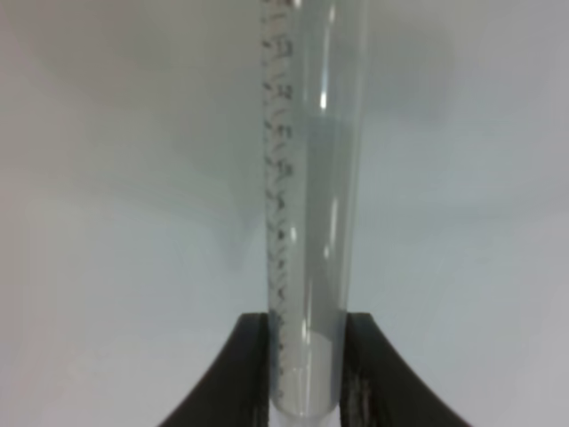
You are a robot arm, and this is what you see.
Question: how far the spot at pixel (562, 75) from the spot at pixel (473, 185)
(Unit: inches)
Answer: about 1.5 in

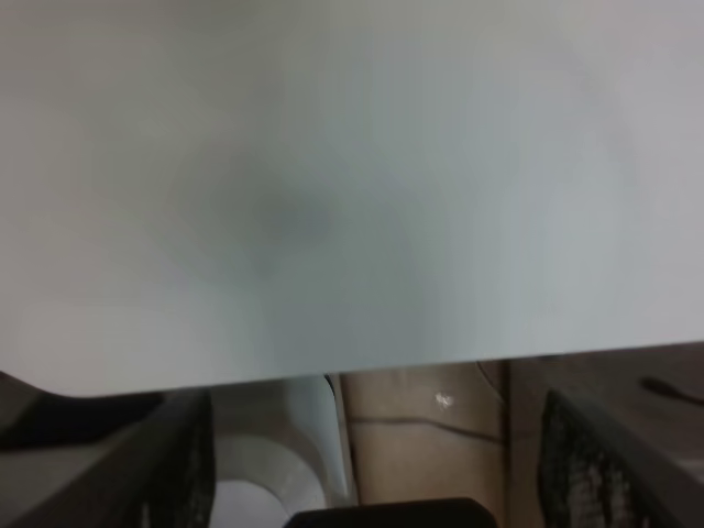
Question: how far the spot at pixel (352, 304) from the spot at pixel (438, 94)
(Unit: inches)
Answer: about 3.8 in

